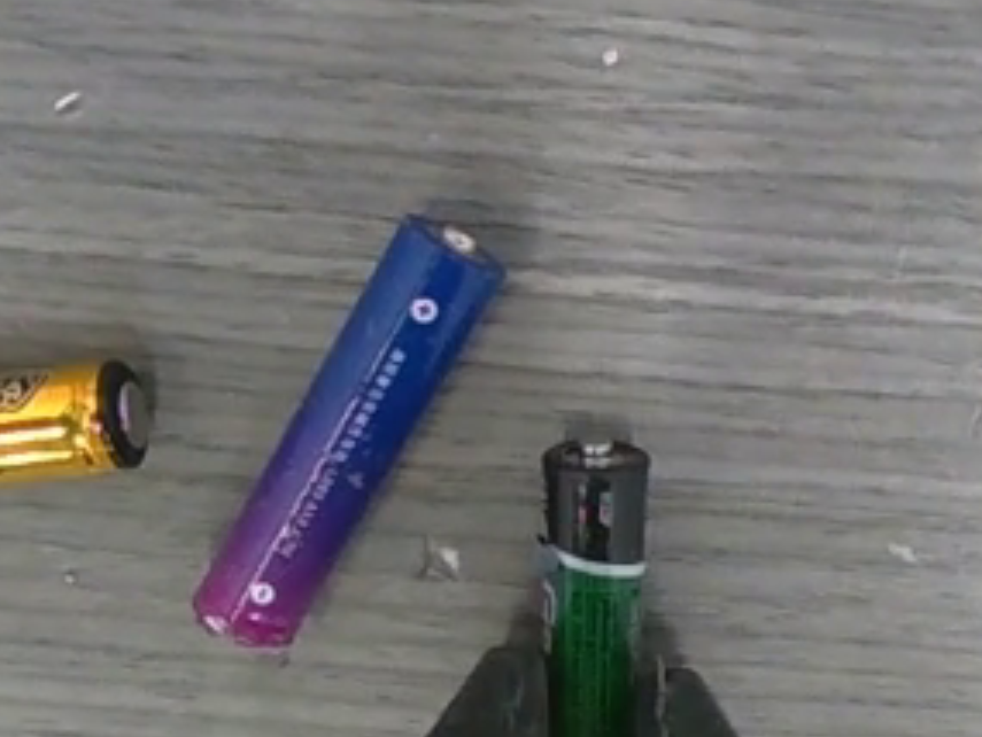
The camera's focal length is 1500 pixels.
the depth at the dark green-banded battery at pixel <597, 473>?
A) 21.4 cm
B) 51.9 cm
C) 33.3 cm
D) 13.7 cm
D
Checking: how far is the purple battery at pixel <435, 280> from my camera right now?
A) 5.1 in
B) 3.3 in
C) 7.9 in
A
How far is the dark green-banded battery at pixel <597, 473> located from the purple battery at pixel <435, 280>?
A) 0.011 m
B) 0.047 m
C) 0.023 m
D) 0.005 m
C
